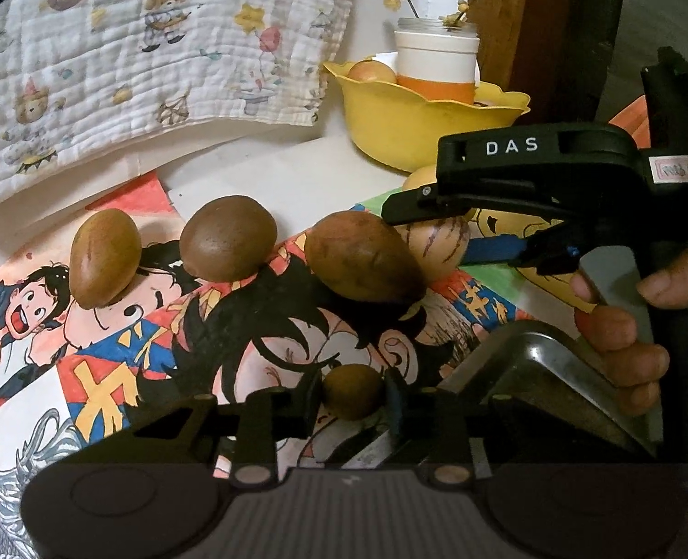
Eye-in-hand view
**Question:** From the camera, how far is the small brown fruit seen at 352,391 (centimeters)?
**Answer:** 12.8

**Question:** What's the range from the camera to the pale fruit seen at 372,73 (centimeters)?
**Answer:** 28.9

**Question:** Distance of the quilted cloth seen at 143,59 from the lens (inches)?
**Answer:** 7.5

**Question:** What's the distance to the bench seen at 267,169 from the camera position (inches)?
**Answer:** 12.9

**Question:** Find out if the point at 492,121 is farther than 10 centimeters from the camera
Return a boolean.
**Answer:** True

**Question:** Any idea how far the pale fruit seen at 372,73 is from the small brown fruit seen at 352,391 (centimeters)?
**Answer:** 29.6

